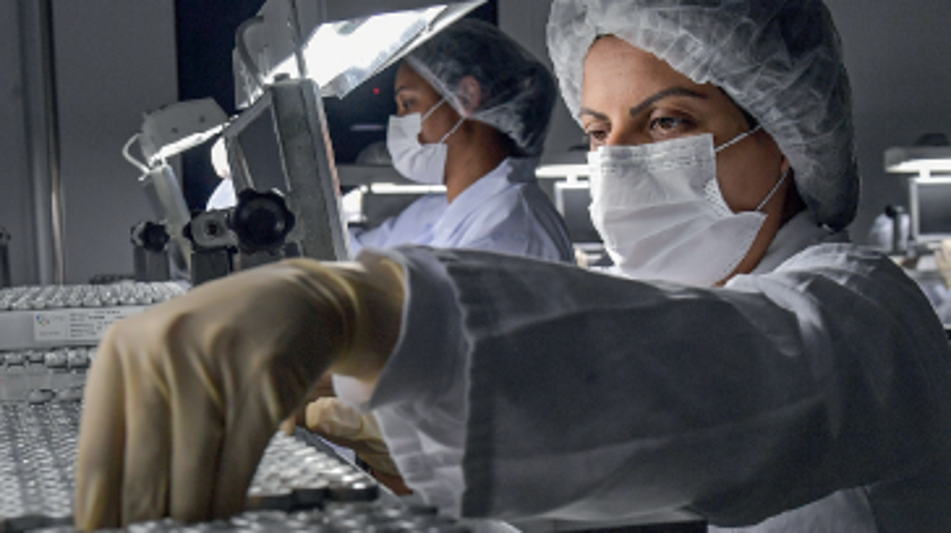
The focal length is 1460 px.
The tray of vials at pixel (61,314) and the white face mask at pixel (670,210) are 23.3 in apart.
The depth of the tray of vials at pixel (61,314) exceeds that of the white face mask at pixel (670,210) by 10.3 in.
Looking through the camera, the latex glove at pixel (220,382) is about 24.3 in away.
From the lens, the spot at pixel (696,199) is about 41.6 in away.
From where the picture was taken, the spot at pixel (286,205) is about 40.9 in away.
From the viewpoint of this photo, the spot at pixel (821,56) is 40.3 in away.
